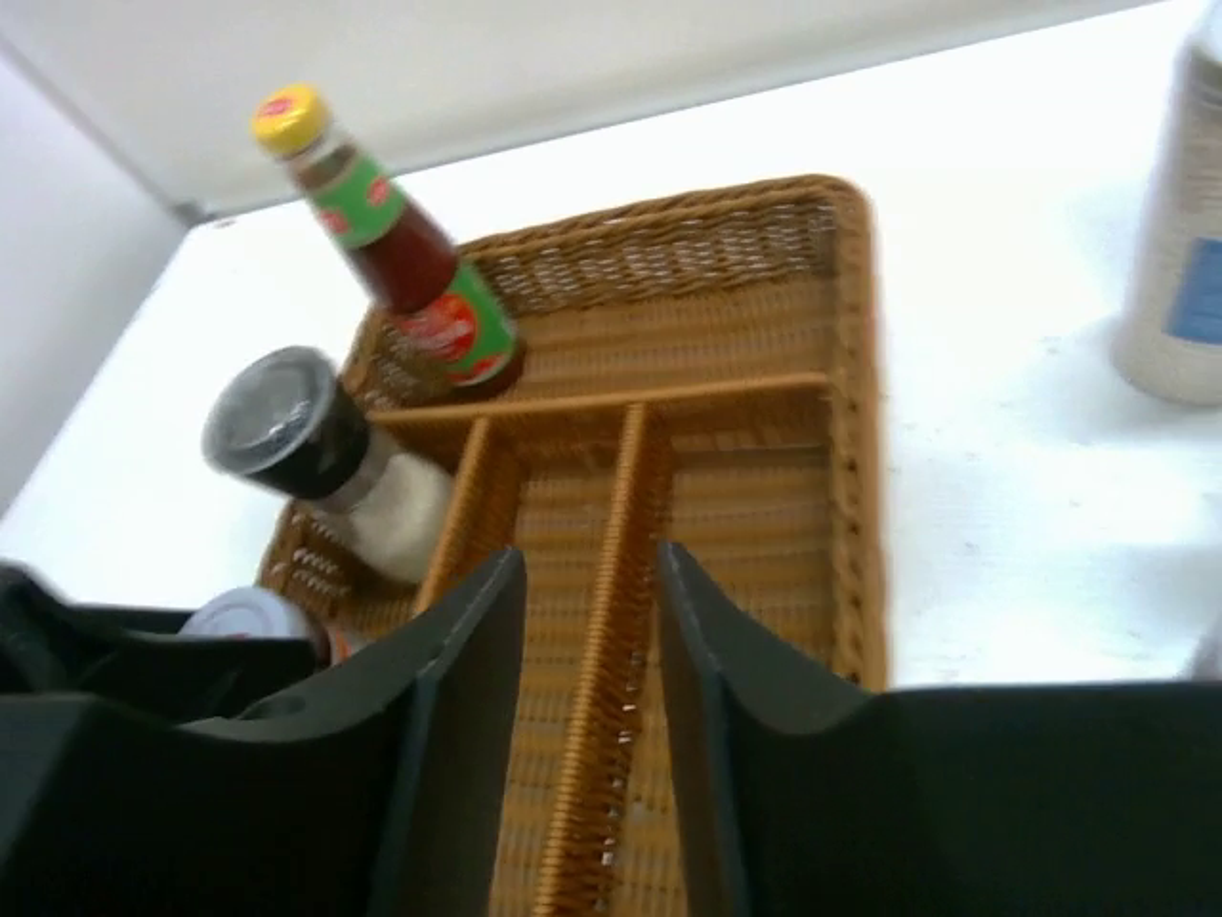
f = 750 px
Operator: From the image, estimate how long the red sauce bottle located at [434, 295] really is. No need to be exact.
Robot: 19 centimetres
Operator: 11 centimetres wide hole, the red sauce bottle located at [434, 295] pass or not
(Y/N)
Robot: Y
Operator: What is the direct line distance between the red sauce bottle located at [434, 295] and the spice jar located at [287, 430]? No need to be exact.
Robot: 12 centimetres
